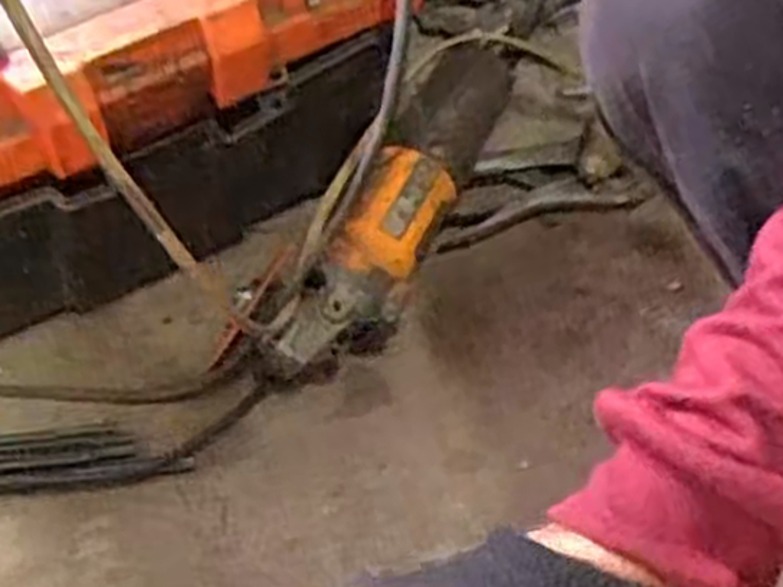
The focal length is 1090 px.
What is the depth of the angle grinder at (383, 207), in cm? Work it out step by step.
Edge pixels: (512, 67), (274, 369)
True size ≈ 25.0 cm
Size in the image = √((512 − 274)² + (369 − 67)²) = 385 px
Depth = focal length × true size / size in the image = 1090 × 25.0 / 385 = 70.8 cm
